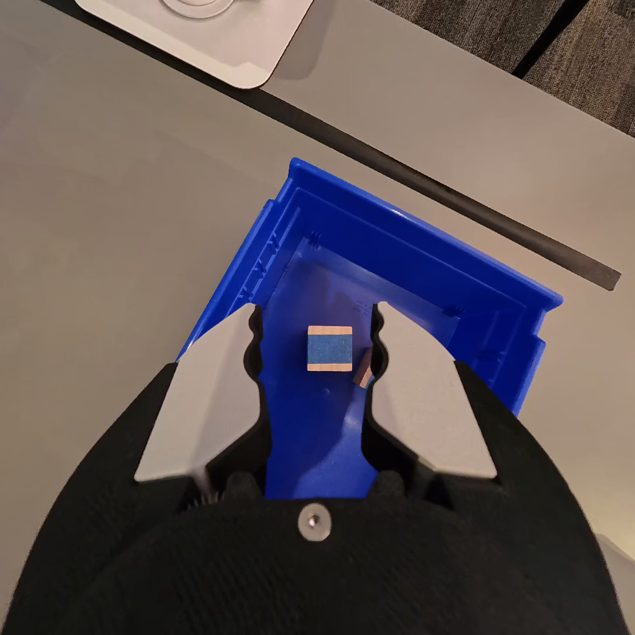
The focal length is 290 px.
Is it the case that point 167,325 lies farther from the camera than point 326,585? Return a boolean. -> true
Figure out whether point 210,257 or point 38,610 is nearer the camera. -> point 38,610
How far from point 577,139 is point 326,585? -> approx. 475 millimetres
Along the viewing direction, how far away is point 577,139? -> approx. 328 millimetres
